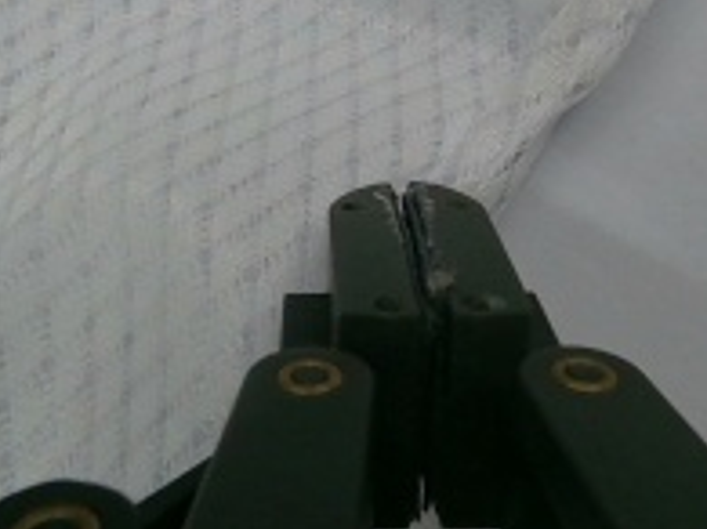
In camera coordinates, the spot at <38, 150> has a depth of 121 mm.
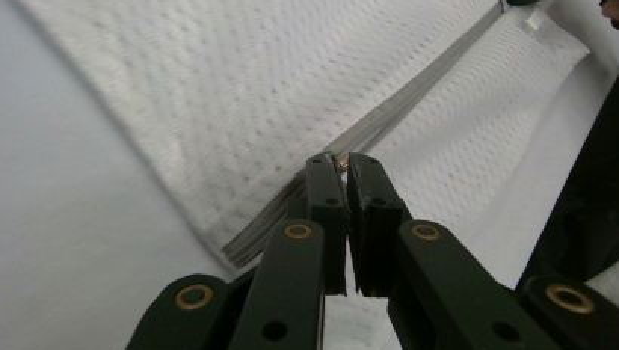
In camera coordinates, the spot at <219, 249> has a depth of 99 mm.
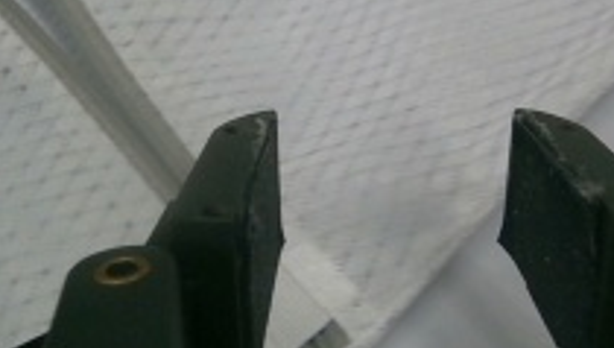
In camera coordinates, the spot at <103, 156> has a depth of 180 mm.
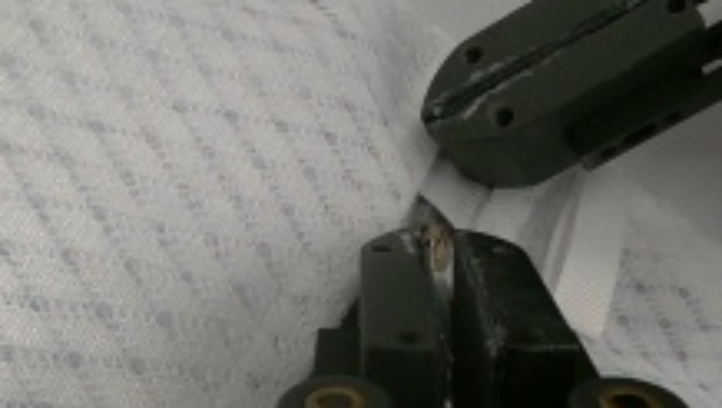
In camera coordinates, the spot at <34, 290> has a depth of 92 mm.
